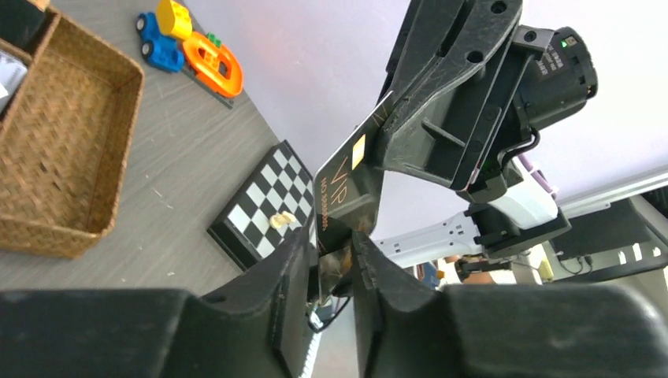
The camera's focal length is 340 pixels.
If you push the woven brown tray at (70, 114) toward the centre of the photo, on which side of it are you, right or left? -> Left.
If someone blew on the woven brown tray at (70, 114) from the side facing the middle of the photo, which way would it drift in the image, right or left? -> Left.
